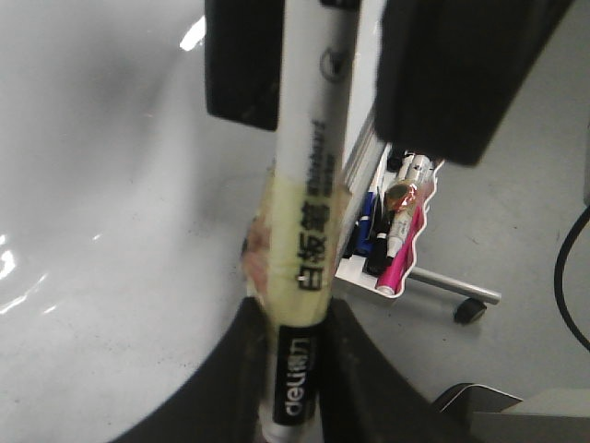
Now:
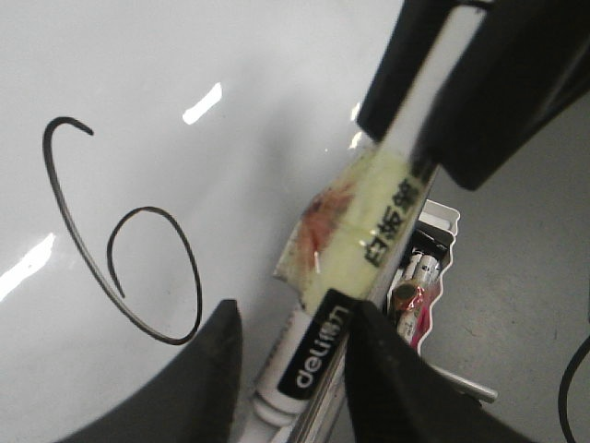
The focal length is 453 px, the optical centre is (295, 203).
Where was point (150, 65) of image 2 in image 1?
out of view
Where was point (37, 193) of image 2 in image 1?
out of view
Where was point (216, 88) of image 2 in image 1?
out of view
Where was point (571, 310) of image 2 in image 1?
[573, 211]
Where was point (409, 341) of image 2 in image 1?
[403, 240]
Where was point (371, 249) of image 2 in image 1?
moved
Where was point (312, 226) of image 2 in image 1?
moved
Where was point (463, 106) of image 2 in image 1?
moved
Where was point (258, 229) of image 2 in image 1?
hidden
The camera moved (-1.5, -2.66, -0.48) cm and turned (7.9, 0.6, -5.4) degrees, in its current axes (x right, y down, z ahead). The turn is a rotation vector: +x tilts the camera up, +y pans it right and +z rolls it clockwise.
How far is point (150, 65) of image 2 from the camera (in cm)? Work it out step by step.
Same point in image 1: out of view, so can't triangulate
Estimated depth ≈ 18.0 cm
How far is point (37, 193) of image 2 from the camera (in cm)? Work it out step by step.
Same point in image 1: out of view, so can't triangulate
Estimated depth ≈ 14.6 cm
